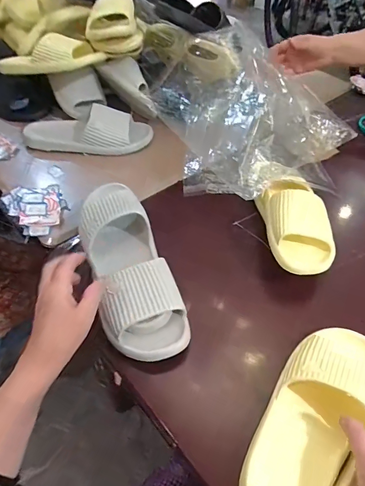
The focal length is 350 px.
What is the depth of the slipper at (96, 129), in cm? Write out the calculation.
Edges: (23, 128), (152, 138)
Real size parallel to the image plane ≈ 27.8 cm
Size in the image = √((152 - 23)² + (138 - 128)²) = 129 px
Depth = focal length · real size / size in the image = 350 · 27.8 / 129 = 75.4 cm
